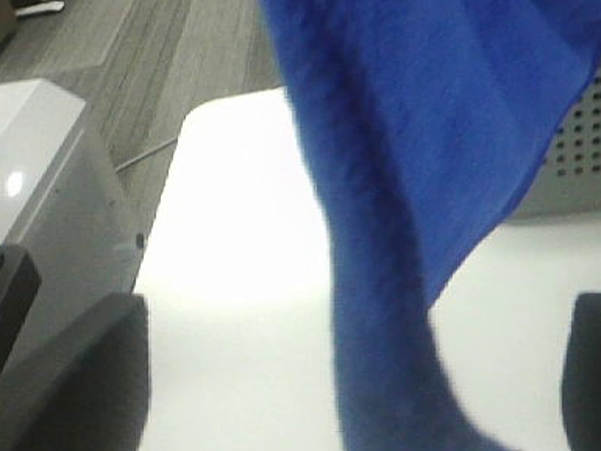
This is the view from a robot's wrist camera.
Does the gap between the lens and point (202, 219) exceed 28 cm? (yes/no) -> yes
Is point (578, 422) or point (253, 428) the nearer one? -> Of point (578, 422) and point (253, 428), the camera is closer to point (578, 422).
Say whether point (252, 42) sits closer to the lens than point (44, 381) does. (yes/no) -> no
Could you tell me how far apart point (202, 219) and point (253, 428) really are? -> The 3D distance between point (202, 219) and point (253, 428) comes to 19.4 cm.
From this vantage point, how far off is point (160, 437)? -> Point (160, 437) sits 44.0 cm from the camera.
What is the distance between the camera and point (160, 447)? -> The camera depth at point (160, 447) is 43.5 cm.
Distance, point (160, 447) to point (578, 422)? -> The actual distance between point (160, 447) and point (578, 422) is close to 35.1 cm.
